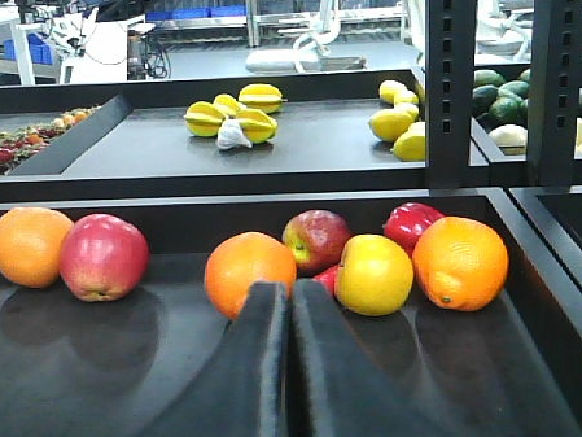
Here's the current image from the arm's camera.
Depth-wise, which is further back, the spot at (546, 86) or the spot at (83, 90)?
the spot at (83, 90)
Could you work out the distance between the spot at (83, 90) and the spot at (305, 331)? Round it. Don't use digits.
sixty-three inches
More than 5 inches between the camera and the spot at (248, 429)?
no
